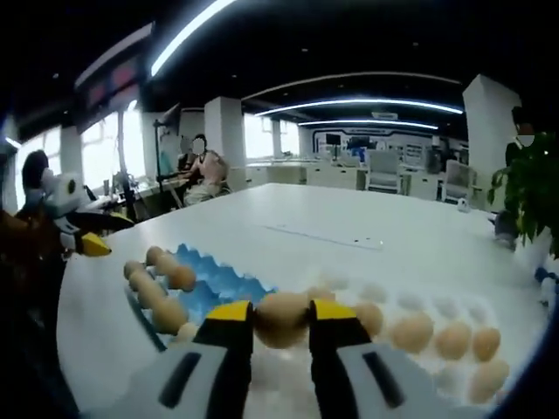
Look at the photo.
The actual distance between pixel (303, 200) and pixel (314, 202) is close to 2.2 inches.
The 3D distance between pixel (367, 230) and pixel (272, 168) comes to 116.0 inches.
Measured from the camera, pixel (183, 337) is 4.6 inches away.
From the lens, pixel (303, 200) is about 29.3 inches away.
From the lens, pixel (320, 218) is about 20.6 inches away.
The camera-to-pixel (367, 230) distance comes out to 16.7 inches.
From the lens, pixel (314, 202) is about 27.7 inches away.
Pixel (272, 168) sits 126.2 inches from the camera.
